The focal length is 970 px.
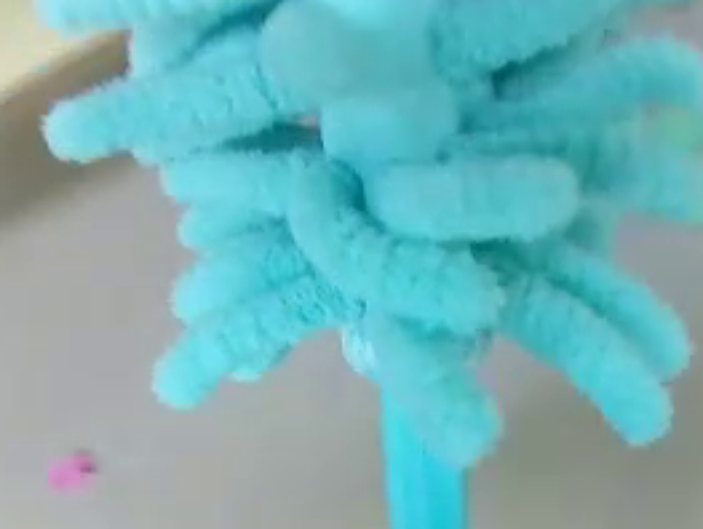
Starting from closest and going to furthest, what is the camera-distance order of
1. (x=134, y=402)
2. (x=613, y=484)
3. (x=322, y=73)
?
(x=322, y=73)
(x=613, y=484)
(x=134, y=402)

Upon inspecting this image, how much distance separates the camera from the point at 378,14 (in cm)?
11.0

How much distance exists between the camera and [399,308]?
11.4 cm

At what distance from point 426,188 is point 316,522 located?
0.806ft

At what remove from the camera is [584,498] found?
1.013 feet

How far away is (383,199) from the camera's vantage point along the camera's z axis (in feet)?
0.37

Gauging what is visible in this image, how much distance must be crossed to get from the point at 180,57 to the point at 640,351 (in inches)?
2.74

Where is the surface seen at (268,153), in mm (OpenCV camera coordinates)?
(-10, -14, 122)

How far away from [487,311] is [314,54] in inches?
1.43

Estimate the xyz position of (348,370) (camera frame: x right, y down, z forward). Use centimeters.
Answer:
(-0.1, 3.6, 32.6)

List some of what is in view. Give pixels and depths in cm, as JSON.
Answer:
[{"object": "duster", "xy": [383, 118], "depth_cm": 11.2}]

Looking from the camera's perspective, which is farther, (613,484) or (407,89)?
(613,484)

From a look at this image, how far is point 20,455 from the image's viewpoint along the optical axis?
1.201 ft

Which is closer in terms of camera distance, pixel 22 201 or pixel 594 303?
pixel 594 303

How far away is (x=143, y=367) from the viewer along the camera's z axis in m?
0.35

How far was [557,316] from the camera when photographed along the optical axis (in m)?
0.12

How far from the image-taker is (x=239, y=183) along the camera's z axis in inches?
4.78

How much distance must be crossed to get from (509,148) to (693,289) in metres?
0.20
